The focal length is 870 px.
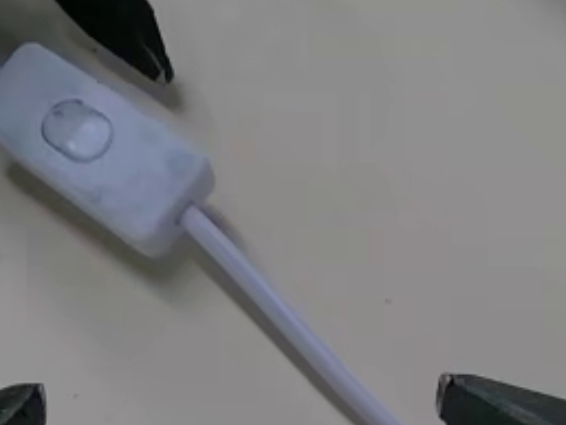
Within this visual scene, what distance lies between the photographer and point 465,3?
0.904 ft

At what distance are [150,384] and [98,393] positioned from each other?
0.47 inches

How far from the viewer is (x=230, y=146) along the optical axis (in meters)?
0.233

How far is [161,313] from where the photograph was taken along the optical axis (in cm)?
20.0

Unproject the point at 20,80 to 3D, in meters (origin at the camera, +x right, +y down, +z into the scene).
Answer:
(-0.061, -0.031, 0.201)

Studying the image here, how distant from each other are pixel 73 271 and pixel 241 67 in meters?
0.081

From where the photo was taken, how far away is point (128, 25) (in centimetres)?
23.0

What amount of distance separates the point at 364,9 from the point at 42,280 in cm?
12.9

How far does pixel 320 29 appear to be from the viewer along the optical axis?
0.264 metres

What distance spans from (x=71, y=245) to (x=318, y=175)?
0.066 meters

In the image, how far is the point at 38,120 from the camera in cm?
19.7

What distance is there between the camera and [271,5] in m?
0.269

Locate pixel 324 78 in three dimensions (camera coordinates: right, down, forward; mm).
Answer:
(11, -36, 252)

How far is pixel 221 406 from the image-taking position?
0.186 meters

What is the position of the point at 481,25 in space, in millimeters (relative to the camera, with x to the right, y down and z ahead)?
(56, -53, 270)

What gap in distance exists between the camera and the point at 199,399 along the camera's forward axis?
0.186m

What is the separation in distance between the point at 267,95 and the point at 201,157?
0.184 feet
